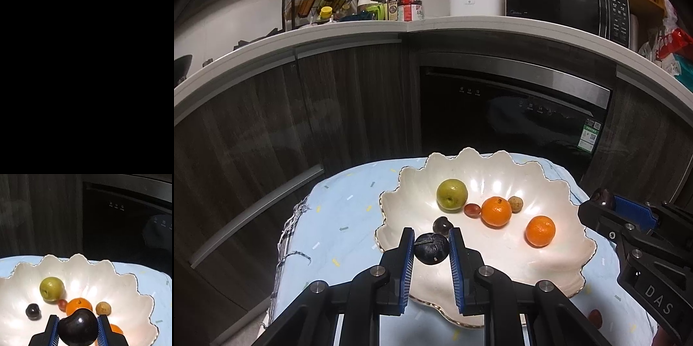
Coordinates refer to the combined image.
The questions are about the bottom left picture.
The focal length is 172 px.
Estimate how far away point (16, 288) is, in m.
0.322
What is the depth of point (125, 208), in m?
0.514
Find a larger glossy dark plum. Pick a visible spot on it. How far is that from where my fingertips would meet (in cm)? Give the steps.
Where the fingertips would meet: pixel (79, 320), depth ≈ 12.9 cm
Larger glossy dark plum: pixel (78, 329), depth ≈ 10.8 cm
Ahead = object depth - fingertip depth = 10.8 - 12.9 = -2.1 cm
Right of the fingertips ≈ -0.1 cm
Down from the fingertips ≈ 0.0 cm
Total distance = sqrt(ahead^2 + right^2 + down^2) = sqrt((-2.1)^2 + (-0.1)^2 + 0.0^2) = 2.1 cm
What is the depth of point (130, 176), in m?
0.440
